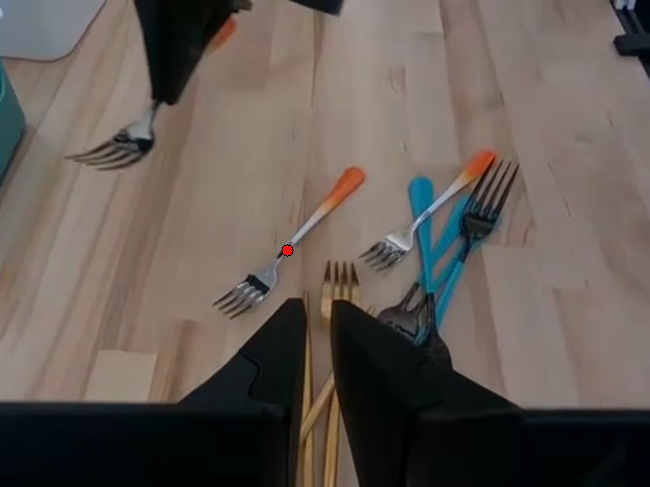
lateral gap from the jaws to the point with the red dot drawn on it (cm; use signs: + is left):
0.7
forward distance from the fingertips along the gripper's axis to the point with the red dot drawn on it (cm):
21.9
